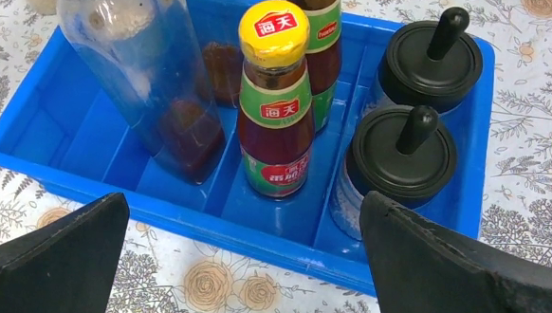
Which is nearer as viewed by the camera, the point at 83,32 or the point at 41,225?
the point at 83,32

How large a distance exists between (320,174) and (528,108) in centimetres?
20.3

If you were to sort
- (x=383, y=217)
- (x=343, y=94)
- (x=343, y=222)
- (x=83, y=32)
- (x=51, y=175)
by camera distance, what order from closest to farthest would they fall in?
(x=383, y=217)
(x=83, y=32)
(x=51, y=175)
(x=343, y=222)
(x=343, y=94)

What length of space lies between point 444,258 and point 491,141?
1.075 feet

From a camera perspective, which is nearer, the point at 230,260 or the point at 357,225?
the point at 357,225

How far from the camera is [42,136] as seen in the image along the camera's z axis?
33.5 centimetres

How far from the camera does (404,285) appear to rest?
111 millimetres

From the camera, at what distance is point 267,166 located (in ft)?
0.925

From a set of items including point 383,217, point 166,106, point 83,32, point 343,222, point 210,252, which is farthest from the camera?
point 210,252

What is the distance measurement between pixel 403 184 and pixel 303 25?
0.363 ft

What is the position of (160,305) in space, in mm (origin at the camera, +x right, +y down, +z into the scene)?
(-93, 120, 324)

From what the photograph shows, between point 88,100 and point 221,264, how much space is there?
20.6 centimetres

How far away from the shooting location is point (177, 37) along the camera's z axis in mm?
215

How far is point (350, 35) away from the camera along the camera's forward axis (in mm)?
338

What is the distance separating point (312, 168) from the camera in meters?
0.362

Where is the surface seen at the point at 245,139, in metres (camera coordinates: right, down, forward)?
(-0.020, -0.011, 0.265)

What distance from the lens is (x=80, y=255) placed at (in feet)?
0.345

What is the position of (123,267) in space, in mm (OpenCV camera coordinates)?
(-128, 94, 336)

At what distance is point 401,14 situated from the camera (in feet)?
1.435

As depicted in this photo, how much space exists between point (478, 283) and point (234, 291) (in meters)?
0.274

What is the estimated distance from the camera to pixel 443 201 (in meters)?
0.297

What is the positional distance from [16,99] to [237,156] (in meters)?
0.182

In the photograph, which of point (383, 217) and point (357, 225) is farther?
point (357, 225)
